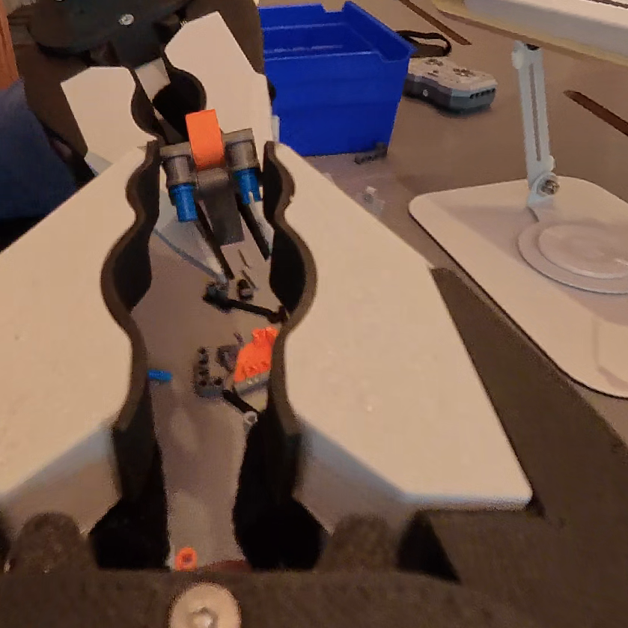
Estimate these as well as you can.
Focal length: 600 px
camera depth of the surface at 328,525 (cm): 8.2
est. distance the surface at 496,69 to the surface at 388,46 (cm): 30.6
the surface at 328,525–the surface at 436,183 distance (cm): 49.6
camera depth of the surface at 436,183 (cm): 54.4
